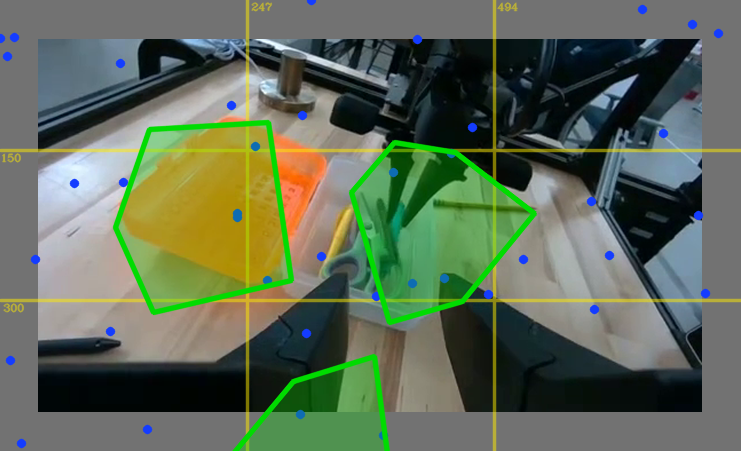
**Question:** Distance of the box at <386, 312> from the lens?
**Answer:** About 30 cm

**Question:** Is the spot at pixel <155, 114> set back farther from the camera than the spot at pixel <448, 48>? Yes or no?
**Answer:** Yes

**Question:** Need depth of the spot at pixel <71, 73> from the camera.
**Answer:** About 233 cm

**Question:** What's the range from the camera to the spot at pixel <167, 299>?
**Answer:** About 29 cm

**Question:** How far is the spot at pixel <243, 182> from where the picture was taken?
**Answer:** About 41 cm

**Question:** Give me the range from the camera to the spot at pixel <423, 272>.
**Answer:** About 35 cm

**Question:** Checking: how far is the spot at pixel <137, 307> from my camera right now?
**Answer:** About 27 cm

